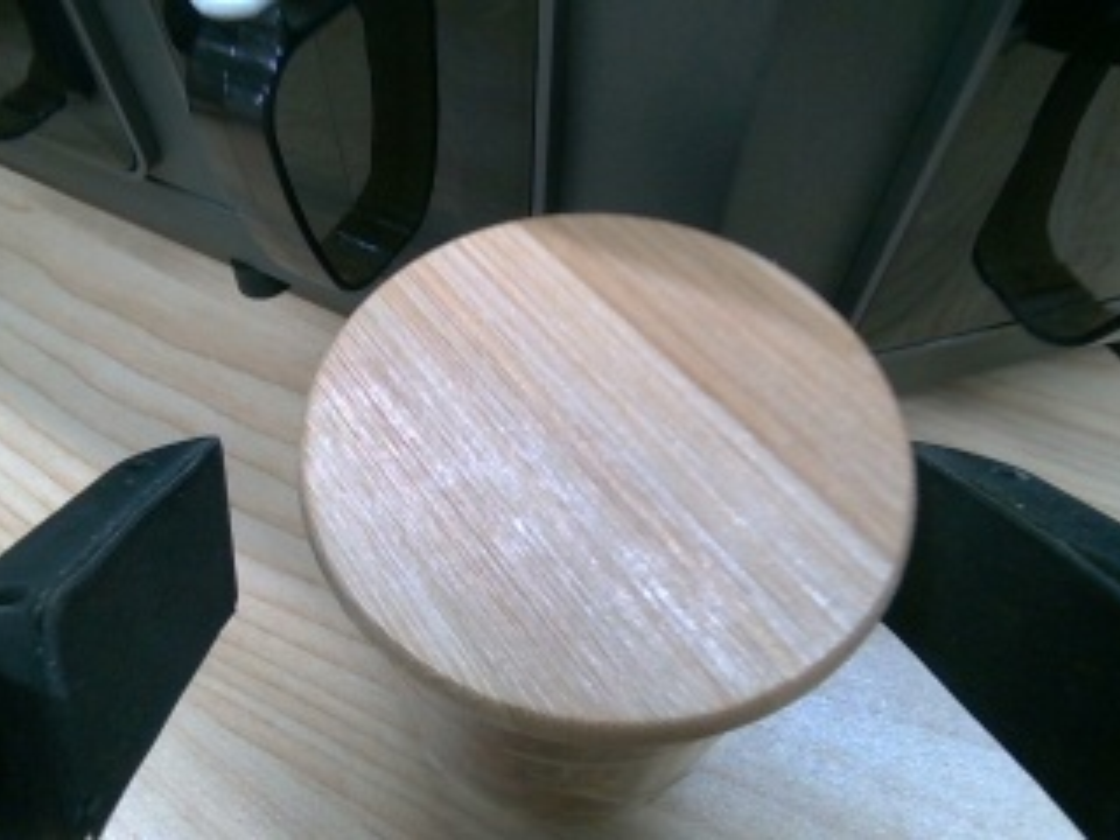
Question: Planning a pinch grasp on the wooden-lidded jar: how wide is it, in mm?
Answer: Looks like 62 mm.

